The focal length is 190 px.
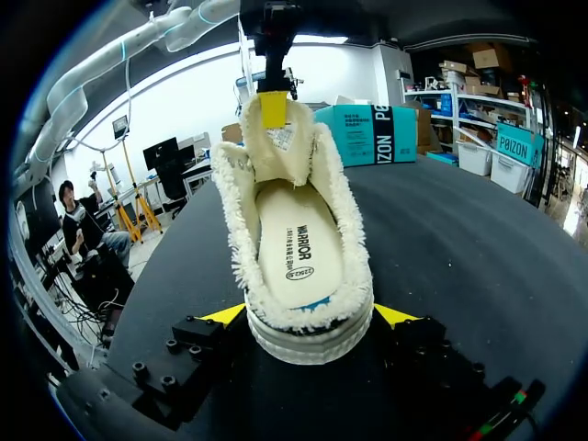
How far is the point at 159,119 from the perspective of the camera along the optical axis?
2246 mm

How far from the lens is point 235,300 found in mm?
132

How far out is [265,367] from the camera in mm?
87

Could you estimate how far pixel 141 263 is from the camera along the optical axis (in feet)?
5.34

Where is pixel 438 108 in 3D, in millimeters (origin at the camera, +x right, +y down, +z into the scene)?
(1976, -1871, 1924)

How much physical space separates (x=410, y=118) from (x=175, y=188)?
2633mm

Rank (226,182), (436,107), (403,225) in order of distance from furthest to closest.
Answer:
(436,107) > (403,225) > (226,182)

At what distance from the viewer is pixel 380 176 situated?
0.34m

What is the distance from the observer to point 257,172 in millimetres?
151

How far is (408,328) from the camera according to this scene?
0.234 feet

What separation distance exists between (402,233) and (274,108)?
16.0cm

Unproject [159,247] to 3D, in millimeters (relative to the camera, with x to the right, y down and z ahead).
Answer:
(-211, 19, 219)

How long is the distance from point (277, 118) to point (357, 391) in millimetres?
176

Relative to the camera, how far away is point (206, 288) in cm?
14.6

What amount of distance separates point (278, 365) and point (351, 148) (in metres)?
0.42

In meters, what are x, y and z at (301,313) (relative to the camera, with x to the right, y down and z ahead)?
(-0.002, 0.029, 0.066)

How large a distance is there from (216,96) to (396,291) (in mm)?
3632

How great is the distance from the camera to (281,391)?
0.07 m

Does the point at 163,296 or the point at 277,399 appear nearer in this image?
the point at 277,399

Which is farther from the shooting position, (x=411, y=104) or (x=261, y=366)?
(x=411, y=104)

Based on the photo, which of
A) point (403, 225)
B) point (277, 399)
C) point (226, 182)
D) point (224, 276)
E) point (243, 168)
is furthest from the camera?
point (403, 225)

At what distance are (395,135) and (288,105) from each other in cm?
38.4

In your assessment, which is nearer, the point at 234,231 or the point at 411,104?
the point at 234,231
